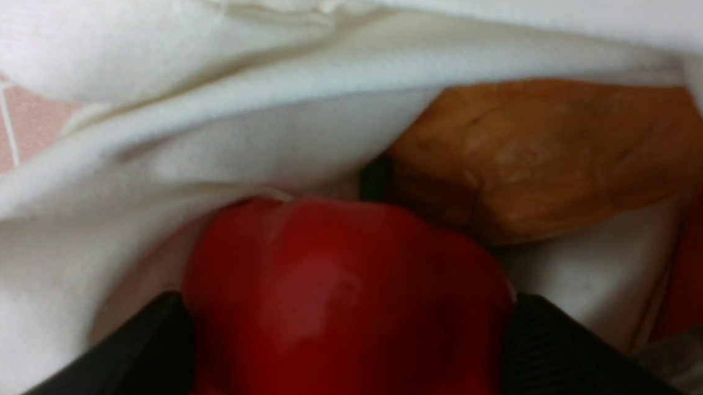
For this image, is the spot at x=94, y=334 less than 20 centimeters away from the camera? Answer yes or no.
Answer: yes
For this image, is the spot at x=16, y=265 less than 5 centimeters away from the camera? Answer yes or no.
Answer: no
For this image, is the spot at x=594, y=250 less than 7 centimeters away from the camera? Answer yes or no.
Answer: no
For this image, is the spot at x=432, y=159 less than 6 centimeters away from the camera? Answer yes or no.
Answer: no
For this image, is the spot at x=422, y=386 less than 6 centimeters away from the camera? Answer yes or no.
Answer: no
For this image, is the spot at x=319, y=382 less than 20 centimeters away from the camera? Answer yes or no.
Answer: yes
